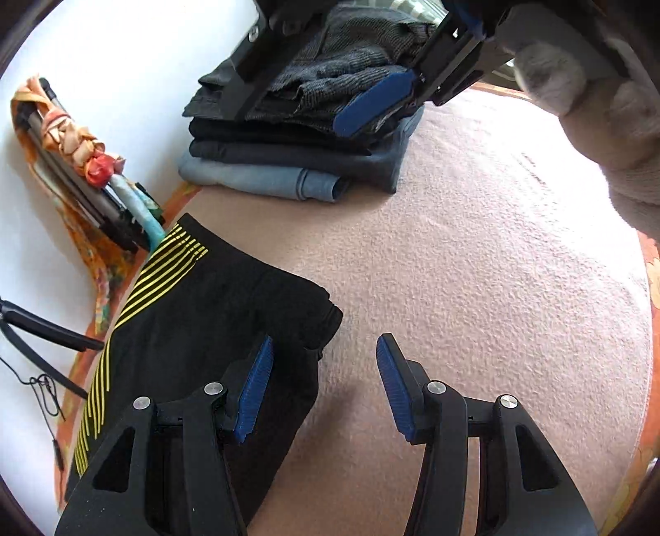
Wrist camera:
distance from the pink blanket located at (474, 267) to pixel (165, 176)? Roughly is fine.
Approx. 420 mm.
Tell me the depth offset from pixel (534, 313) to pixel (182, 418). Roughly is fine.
Approx. -60 mm.
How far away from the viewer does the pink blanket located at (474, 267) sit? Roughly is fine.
Approx. 155 mm.
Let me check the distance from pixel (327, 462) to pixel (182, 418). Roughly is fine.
Approx. 96 mm.
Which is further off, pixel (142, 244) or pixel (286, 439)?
Pixel (142, 244).
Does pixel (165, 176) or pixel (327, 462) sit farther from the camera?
Pixel (165, 176).
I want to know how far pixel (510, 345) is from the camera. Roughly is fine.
Approx. 120 mm.
